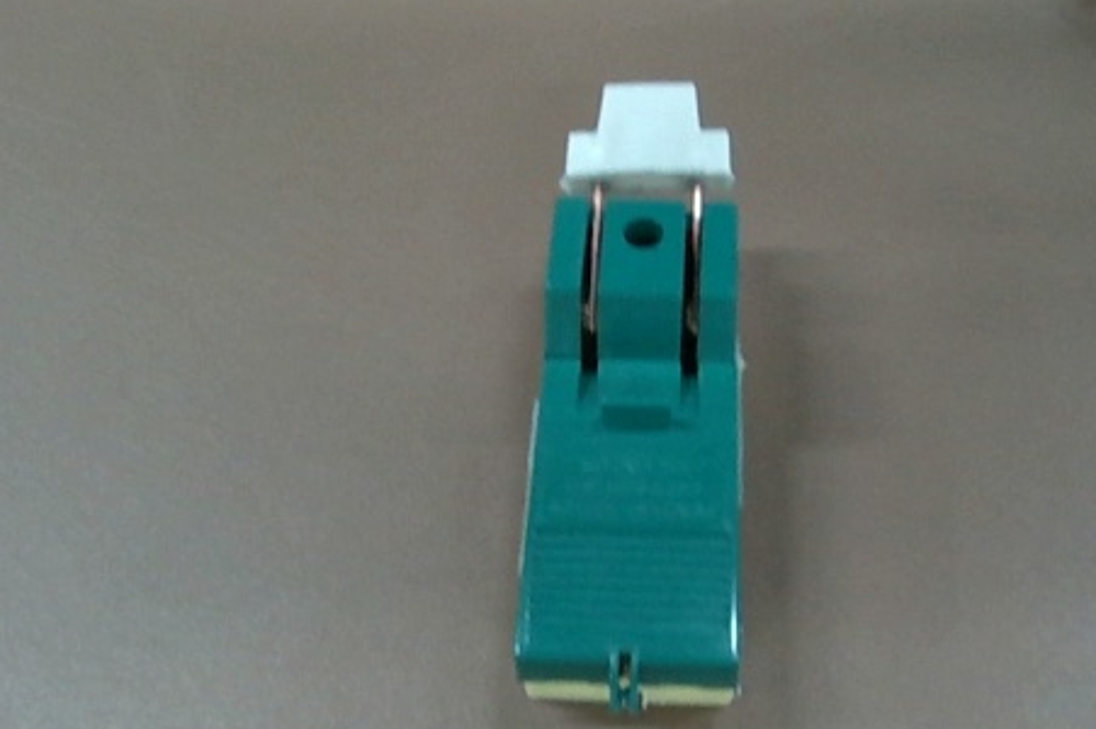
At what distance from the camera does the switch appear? about 7.7 inches
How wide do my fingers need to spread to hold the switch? about 1.7 inches
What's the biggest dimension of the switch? about 5.6 inches
